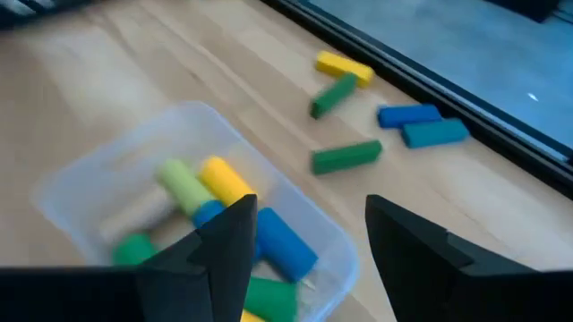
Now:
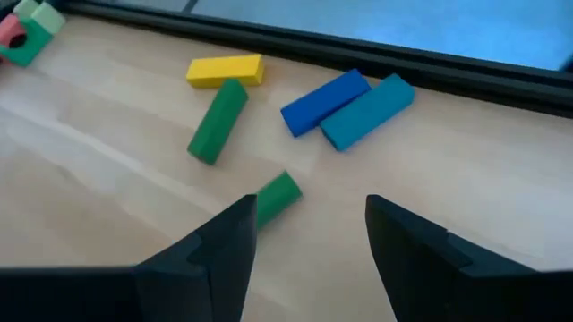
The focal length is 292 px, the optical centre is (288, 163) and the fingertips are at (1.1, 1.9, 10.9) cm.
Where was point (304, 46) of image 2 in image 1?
[404, 76]
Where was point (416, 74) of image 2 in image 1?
[472, 124]
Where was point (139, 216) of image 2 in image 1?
[252, 129]
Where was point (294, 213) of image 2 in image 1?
[368, 170]
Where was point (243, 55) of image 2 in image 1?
[356, 64]
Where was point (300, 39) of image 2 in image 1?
[402, 71]
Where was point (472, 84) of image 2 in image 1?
[507, 146]
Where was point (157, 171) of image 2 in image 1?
[272, 107]
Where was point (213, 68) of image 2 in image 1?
[338, 61]
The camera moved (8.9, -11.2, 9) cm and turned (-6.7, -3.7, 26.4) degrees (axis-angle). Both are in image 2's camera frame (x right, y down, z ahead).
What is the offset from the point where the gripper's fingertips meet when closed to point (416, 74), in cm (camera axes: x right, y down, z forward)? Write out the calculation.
In image 1: (472, 124)
Lens distortion: small
With the camera's turn undone = (472, 124) rotated by (6.7, 3.7, -26.4) degrees = (459, -3)
Shift in y = -3 − 74 = -77 px
Pixels from centre = -3 − 163 = -166 px
Depth = (focal length × move down − pixels from centre × move ahead) / shift = (292 × (-11.2) − (-166) × 9) / (-77) = (-3270.4 − (-1494)) / (-77) = -1776.4 / (-77) = 23.1 cm
Right of the camera = (x − centre x) × depth / focal length = (416 − 288) × 23.1 / 292 = 10.1 cm
Down from the camera = (y − centre y) × depth / focal length = (74 − 163) × 23.1 / 292 = -7.0 cm
From the fingertips = (right, down, depth) − fingertips = (10.1, -7.0, 23.1) − (1.1, 1.9, 10.9) = (9.0, -8.9, 12.2) cm
Between the fingers? no
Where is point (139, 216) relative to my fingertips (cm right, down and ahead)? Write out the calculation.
In image 1: (252, 129)
Lens distortion: small
With the camera's turn undone = (252, 129) rotated by (6.7, 3.7, -26.4) degrees = (251, 111)
Shift in x = 251 − 139 = 112 px
Pixels from centre = 251 − 288 = -37 px
Depth = (focal length × move right − pixels from centre × move ahead) / shift = (292 × 8.9 − (-37) × 9) / 112 = (2598.8 − (-333)) / 112 = 2931.8 / 112 = 26.2 cm
Right of the camera = (x − centre x) × depth / focal length = (139 − 288) × 26.2 / 292 = -13.4 cm
Down from the camera = (y − centre y) × depth / focal length = (216 − 163) × 26.2 / 292 = 4.8 cm
From the fingertips = (right, down, depth) − fingertips = (-13.4, 4.8, 26.2) − (1.1, 1.9, 10.9) = (-14.5, 2.9, 15.3) cm
Between the fingers? no
